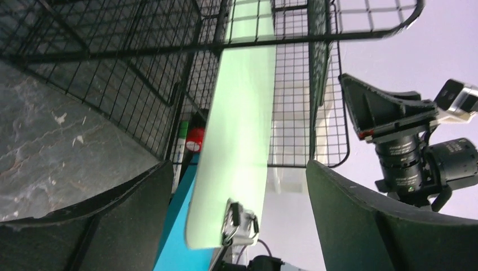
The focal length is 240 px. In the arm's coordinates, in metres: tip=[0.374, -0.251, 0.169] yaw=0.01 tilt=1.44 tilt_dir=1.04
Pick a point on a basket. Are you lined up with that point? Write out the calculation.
Basket: at (62, 38)
Where the gripper would land if it went straight down: (219, 166)
Offset right in the picture ≈ 0.001 m
Offset up in the picture ≈ 0.108 m
Picture right, in the arm's axes = (cos(yaw), sin(yaw)) = (cos(0.01), sin(0.01)) = (1.000, 0.010)
Picture up, in the arm's axes = (-sin(yaw), cos(yaw)) = (-0.010, 1.000)
Move = offset right × picture right + offset up × picture up = 0.001 × (1.000, 0.010) + 0.108 × (-0.010, 1.000) = (0.000, 0.108) m
New position = tip + move = (0.374, -0.251) + (0.000, 0.108) = (0.374, -0.143) m
Length of the move = √(0.000² + 0.108²) = 0.108 m
Lined up (within 0.02 m)? 0.108 ≥ 0.02, so no
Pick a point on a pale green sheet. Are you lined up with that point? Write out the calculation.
Pale green sheet: at (234, 152)
Where the gripper would land if it went straight down: (219, 166)
Offset right in the picture ≈ 0.028 m
Offset up in the picture ≈ 0.011 m
Picture right, in the arm's axes = (cos(yaw), sin(yaw)) = (cos(0.01), sin(0.01)) = (1.000, 0.010)
Picture up, in the arm's axes = (-sin(yaw), cos(yaw)) = (-0.010, 1.000)
Move = offset right × picture right + offset up × picture up = 0.028 × (1.000, 0.010) + 0.011 × (-0.010, 1.000) = (0.028, 0.011) m
New position = tip + move = (0.374, -0.251) + (0.028, 0.011) = (0.402, -0.240) m
Length of the move = √(0.028² + 0.011²) = 0.030 m
Lined up (within 0.02 m)? 0.030 ≥ 0.02, so no
